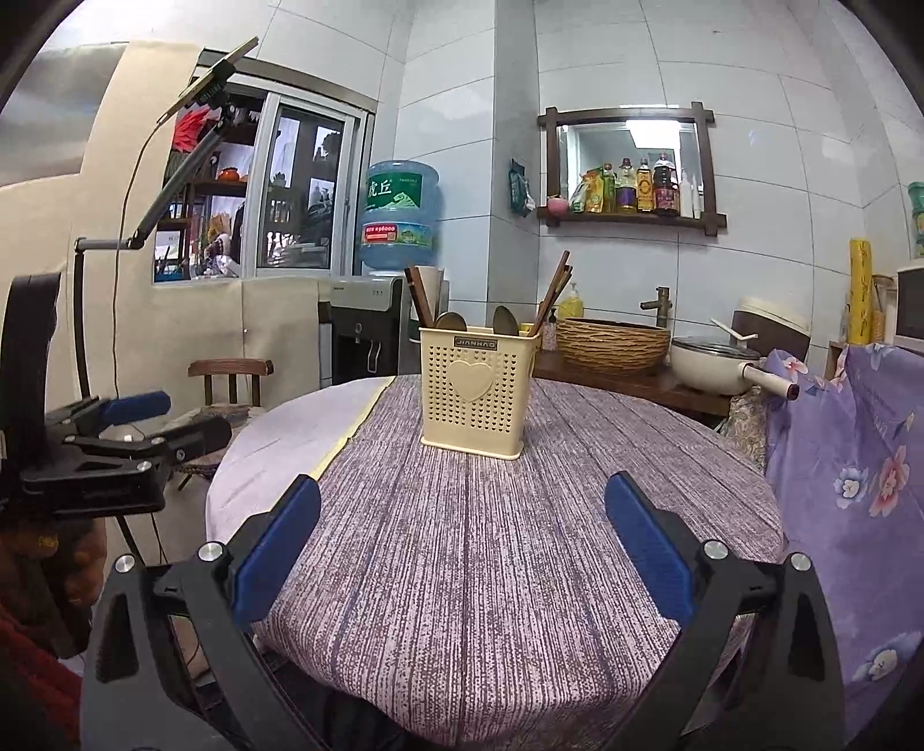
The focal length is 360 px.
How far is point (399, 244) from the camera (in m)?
1.083
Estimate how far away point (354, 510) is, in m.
0.306
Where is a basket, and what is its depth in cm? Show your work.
Location: (476, 376)
Opposite edges: (464, 451), (481, 327)
Apparent size = √((481 - 464)² + (451 - 327)²) = 125 px
Real size ≈ 16.0 cm
Distance = focal length · real size / apparent size = 360 · 16.0 / 125 = 46.1 cm
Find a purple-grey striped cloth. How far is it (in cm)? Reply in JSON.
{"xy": [473, 595], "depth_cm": 21.4}
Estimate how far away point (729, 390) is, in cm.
72.5
